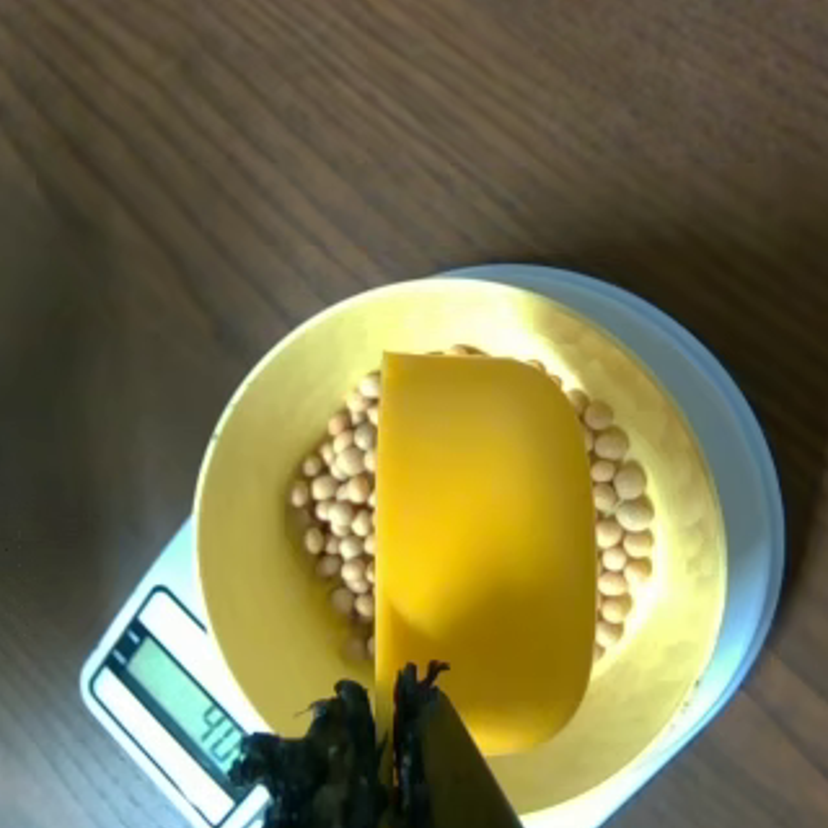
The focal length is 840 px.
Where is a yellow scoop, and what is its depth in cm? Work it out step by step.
Pixel: (485, 479)
Edge pixels: (379, 555), (593, 555)
Span in pixels = 593 - 379 = 214 px
Actual span ≈ 3.1 cm
Distance = focal length × actual span / span in pixels = 840 × 3.1 / 214 = 12.2 cm
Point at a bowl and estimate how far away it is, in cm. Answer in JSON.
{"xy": [278, 630], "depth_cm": 21.3}
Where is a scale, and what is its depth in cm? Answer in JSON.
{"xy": [164, 697], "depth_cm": 28.1}
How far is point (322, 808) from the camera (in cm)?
7.2
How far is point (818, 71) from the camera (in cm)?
22.8
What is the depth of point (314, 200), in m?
0.28
